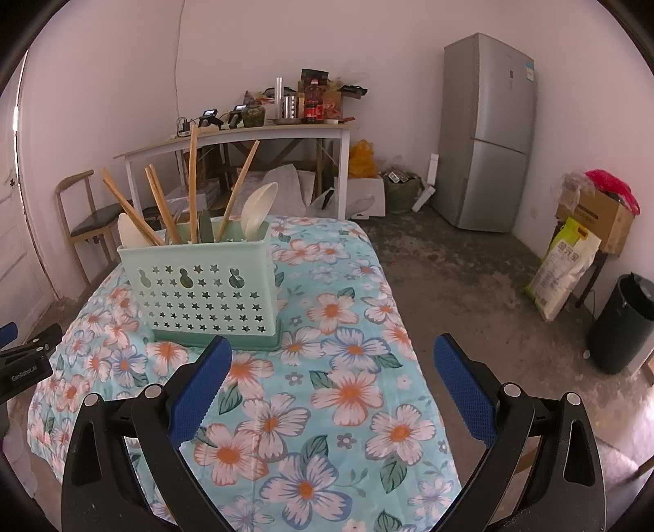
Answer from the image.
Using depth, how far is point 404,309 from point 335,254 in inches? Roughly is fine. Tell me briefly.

~28 inches

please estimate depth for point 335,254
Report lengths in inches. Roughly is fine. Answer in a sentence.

It's about 17 inches away.

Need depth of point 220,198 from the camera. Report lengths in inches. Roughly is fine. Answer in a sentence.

It's about 51 inches away.

